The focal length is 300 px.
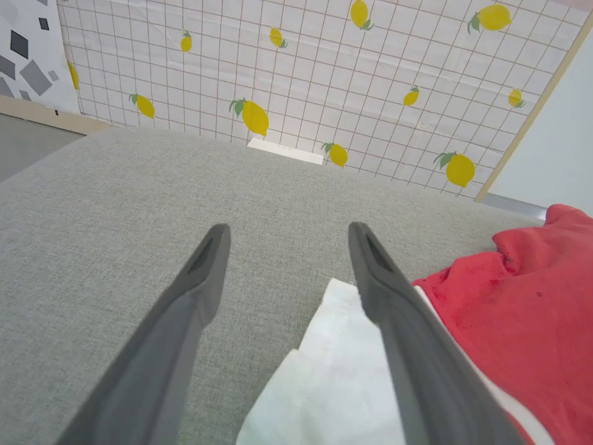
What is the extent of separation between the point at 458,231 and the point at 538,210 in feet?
3.449

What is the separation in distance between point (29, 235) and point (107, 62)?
838 mm

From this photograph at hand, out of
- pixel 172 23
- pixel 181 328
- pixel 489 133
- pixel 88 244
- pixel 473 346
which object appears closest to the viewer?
pixel 181 328

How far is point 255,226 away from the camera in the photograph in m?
0.246

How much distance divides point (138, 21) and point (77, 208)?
748mm

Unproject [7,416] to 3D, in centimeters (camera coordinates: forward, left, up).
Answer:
(12.2, 12.9, -8.7)

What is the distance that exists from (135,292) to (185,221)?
73 millimetres

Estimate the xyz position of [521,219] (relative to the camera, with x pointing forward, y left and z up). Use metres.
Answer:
(0.369, -0.268, 0.004)

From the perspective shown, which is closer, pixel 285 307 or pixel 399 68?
pixel 285 307

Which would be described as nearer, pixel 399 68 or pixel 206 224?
pixel 206 224

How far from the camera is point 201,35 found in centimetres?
72.9

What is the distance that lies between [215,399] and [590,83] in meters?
1.216

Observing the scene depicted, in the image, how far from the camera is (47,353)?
145mm

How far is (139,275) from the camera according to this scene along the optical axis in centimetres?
18.9

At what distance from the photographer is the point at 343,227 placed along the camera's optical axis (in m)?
0.267

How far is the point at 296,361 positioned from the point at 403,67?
761mm

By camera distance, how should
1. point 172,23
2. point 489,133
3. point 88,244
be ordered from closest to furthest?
1. point 88,244
2. point 172,23
3. point 489,133

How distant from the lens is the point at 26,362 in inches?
5.51

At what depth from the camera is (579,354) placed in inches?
6.80

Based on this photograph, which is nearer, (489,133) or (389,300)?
(389,300)

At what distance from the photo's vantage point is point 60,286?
174 mm

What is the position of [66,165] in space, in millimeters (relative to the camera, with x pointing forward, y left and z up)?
(282, 231, 57)

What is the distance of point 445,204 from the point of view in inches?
14.09
